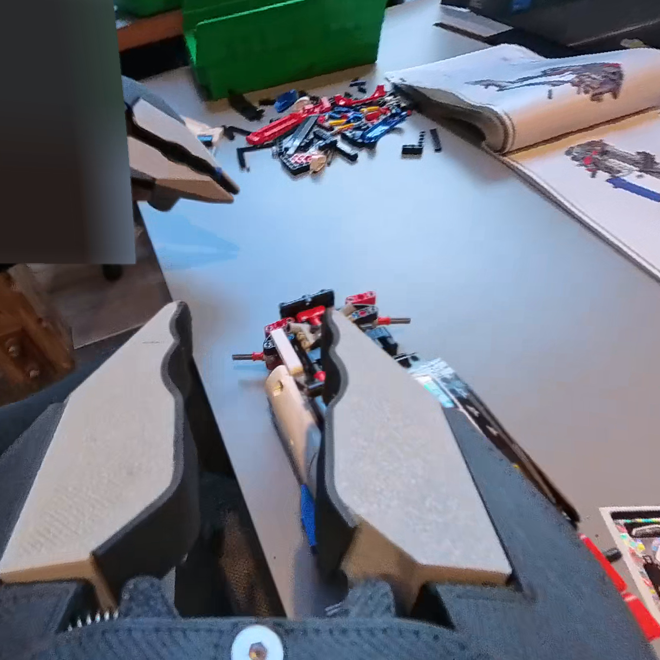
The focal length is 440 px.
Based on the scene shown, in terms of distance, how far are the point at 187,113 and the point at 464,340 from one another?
557 millimetres

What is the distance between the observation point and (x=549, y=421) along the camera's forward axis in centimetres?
29.2

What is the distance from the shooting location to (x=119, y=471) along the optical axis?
0.230 feet

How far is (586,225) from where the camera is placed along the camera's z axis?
0.425 metres

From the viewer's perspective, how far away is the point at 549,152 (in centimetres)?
50.2

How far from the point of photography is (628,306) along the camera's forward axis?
1.179ft

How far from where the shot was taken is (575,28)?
69.4 cm

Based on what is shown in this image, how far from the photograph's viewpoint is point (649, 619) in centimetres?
17.8

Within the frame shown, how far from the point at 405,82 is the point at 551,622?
2.189 feet

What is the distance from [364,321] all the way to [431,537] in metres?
0.255

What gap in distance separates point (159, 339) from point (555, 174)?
0.470 meters

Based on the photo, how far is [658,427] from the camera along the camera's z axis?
290mm

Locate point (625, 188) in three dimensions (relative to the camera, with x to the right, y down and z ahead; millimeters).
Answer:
(256, -124, 455)

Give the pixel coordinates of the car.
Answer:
[298,352]

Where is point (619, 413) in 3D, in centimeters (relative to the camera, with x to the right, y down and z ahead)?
(16.9, 5.3, 29.7)

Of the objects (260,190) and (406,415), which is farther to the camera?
(260,190)
